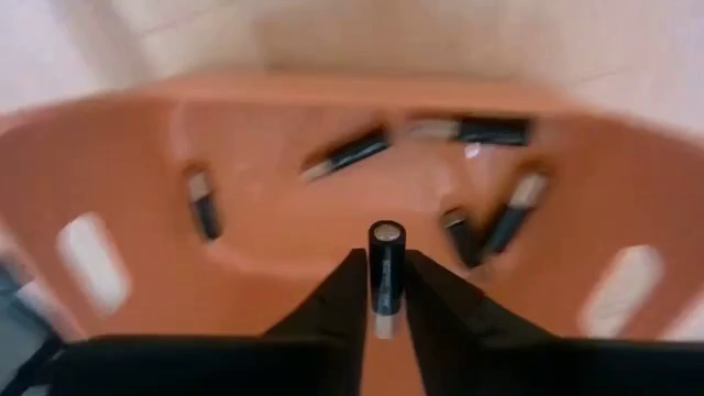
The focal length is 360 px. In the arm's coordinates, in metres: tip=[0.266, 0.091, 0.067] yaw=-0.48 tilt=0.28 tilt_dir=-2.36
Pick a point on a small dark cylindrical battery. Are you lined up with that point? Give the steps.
Small dark cylindrical battery: at (384, 264)
Going straight down, the gripper lands at: (387, 260)
Offset right in the image ≈ -0.001 m
Offset up in the image ≈ 0.009 m
Image right, in the arm's axes = (cos(yaw), sin(yaw)) = (cos(-0.48), sin(-0.48)) = (0.887, -0.462)
Image up, in the arm's axes = (-sin(yaw), cos(yaw)) = (0.462, 0.887)
Move = offset right · image right + offset up · image up = -0.001 · (0.887, -0.462) + 0.009 · (0.462, 0.887) = (0.003, 0.008) m
Goal = tip + move = (0.266, 0.091) + (0.003, 0.008) = (0.269, 0.099) m
Length of the move = √(0.003² + 0.008²) = 0.009 m
Lined up (within 0.02 m)? 0.009 < 0.02, so yes
